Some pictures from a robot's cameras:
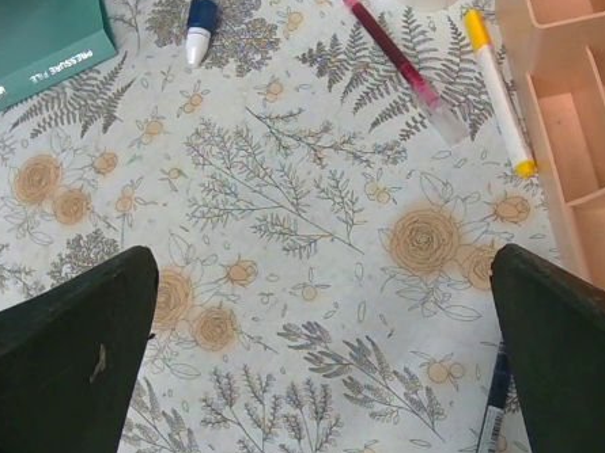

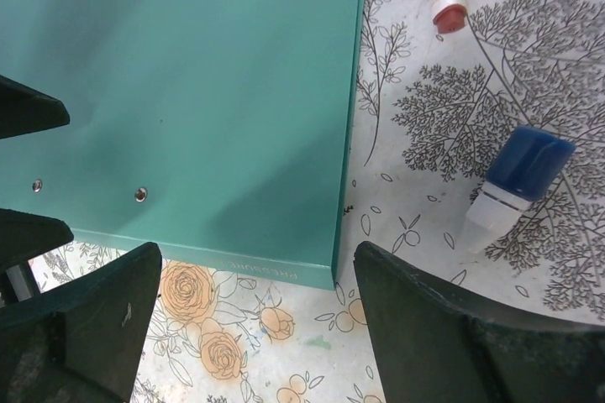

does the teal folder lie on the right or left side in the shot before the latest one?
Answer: left
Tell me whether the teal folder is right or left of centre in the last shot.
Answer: left
